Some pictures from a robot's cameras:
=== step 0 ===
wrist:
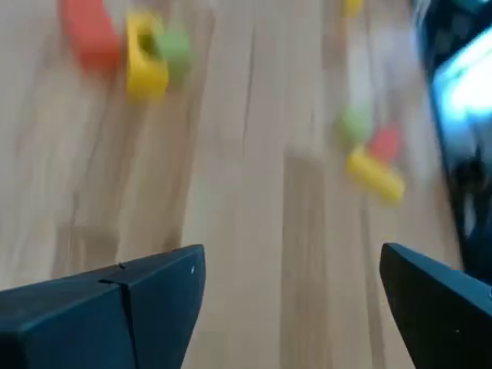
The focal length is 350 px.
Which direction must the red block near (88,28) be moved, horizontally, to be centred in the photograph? Right.
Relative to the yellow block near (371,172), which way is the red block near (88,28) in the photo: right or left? Left.
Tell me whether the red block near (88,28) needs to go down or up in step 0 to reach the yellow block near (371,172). Down.
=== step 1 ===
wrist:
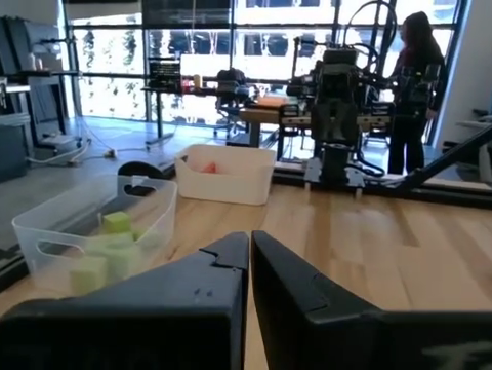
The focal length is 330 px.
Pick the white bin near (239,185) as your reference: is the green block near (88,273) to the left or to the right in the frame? Left.
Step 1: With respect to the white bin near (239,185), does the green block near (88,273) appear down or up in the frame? Down.
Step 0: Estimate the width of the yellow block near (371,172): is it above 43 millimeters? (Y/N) N.
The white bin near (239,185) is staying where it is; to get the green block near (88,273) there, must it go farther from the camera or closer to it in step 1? Farther.
